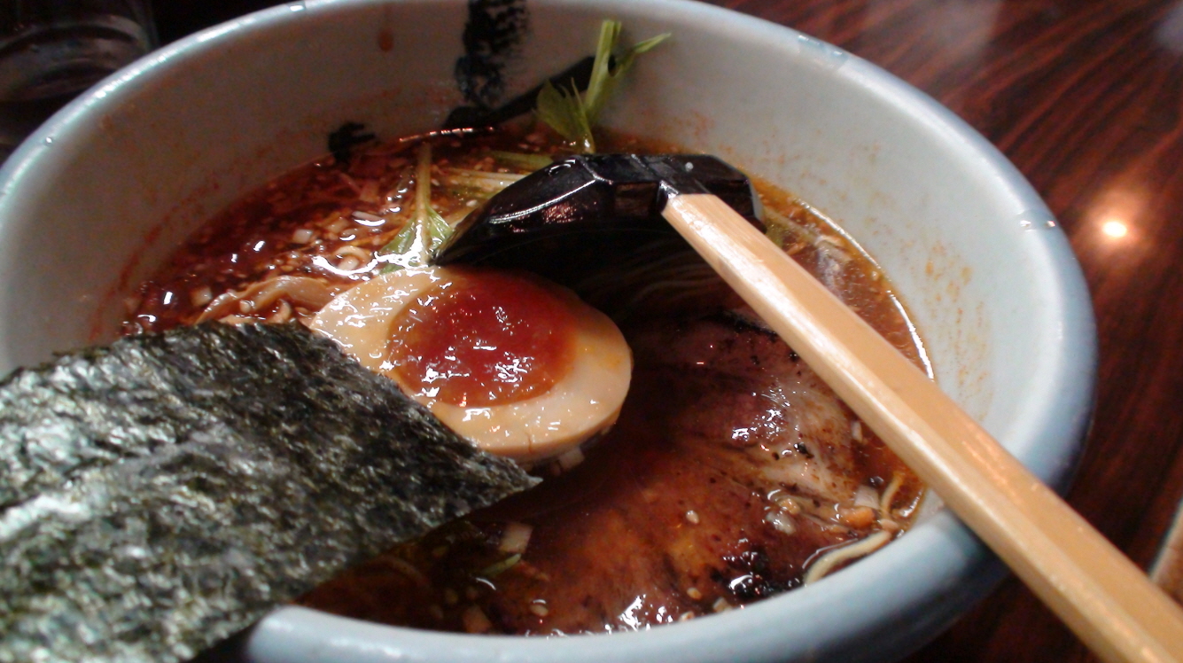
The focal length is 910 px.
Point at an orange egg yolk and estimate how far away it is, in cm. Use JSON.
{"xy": [483, 339], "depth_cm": 15.2}
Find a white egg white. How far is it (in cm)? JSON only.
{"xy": [503, 422], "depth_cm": 14.0}
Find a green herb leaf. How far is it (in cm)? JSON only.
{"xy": [597, 90], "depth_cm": 20.0}
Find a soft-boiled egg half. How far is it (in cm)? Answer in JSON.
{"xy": [489, 353], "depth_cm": 15.0}
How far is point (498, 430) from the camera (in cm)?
13.9
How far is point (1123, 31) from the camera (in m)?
0.248
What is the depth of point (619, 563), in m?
0.133
